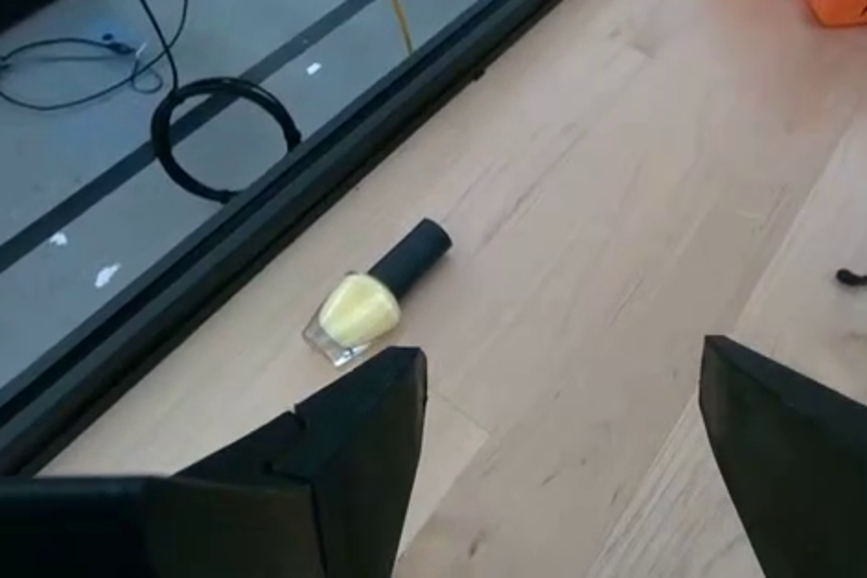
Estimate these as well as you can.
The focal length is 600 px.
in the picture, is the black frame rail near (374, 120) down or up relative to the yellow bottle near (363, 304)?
up

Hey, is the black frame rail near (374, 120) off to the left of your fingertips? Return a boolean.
true

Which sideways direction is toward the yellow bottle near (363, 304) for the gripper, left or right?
left

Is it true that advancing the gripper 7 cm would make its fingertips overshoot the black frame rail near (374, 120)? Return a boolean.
false

